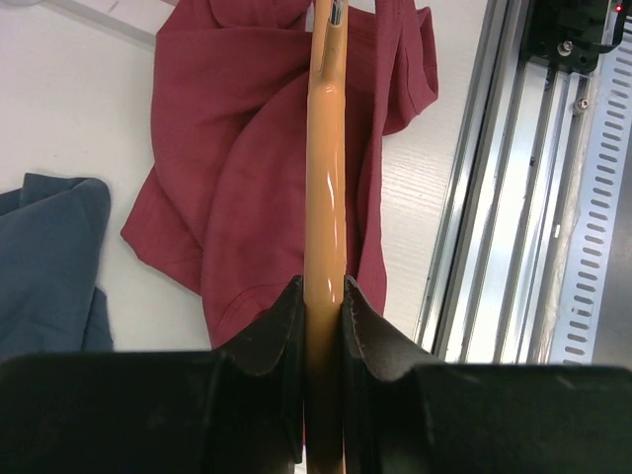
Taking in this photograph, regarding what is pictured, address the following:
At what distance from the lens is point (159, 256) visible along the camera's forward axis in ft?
0.936

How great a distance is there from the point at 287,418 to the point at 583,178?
37.5 cm

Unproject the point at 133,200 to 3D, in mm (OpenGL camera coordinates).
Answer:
(-147, 29, -302)

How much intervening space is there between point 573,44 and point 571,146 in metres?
0.092

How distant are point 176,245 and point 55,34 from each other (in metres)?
0.201

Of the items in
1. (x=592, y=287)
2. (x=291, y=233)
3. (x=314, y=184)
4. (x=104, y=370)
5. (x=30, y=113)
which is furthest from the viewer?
(x=592, y=287)

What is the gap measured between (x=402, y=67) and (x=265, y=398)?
28.7 cm

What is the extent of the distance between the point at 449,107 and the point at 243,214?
206 mm

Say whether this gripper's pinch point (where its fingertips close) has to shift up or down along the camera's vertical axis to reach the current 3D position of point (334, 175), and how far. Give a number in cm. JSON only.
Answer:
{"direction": "up", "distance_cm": 3.7}

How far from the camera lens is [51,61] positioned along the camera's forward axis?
1.001 ft

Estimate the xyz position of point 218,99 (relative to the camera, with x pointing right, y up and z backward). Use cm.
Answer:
(-7.5, 10.2, -28.3)

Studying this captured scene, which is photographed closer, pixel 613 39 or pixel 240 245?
pixel 240 245

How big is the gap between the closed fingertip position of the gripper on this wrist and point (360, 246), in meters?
0.142

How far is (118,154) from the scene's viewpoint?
30.4 cm

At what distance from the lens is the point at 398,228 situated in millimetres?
324

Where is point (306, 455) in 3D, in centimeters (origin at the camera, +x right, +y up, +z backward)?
(-0.4, -5.9, -10.3)

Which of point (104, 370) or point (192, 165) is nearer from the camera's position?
point (104, 370)

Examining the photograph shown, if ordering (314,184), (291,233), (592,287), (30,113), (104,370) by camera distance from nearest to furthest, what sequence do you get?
(104,370)
(314,184)
(291,233)
(30,113)
(592,287)

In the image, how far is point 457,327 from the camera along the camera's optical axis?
1.053 ft

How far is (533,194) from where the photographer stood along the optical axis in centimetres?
34.0

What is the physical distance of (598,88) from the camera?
0.354 metres

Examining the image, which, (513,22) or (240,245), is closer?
(240,245)

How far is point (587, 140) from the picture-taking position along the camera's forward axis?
346mm

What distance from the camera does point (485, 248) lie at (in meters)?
0.332

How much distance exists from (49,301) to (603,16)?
514 mm

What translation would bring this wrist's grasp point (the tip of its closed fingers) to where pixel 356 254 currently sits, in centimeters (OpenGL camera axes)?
(2.6, 0.7, -13.8)

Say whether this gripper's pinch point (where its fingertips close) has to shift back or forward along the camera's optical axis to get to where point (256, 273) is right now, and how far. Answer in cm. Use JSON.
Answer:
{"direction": "forward", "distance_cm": 13.1}
